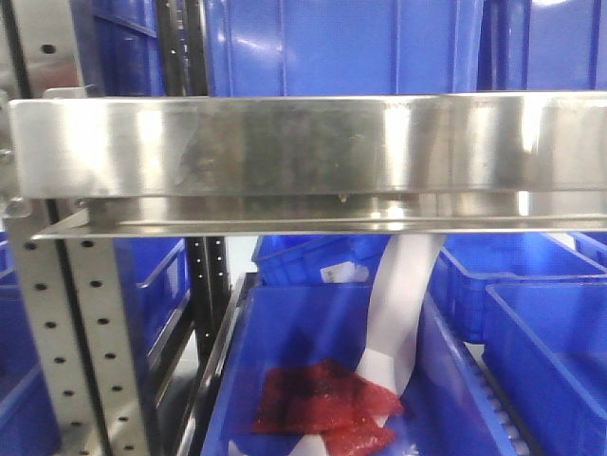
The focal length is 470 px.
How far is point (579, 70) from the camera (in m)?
0.694
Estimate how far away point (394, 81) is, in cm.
56.0
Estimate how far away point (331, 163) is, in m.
0.326
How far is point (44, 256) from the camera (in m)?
0.489
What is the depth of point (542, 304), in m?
0.958
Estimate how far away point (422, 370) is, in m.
0.907
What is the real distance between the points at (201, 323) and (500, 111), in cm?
116.3
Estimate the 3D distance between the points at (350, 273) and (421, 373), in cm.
24.2
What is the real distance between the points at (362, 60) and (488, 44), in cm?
27.2
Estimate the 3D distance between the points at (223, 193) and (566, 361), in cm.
94.9
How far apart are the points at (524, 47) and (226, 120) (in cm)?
55.3
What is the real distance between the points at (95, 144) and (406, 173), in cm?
21.7
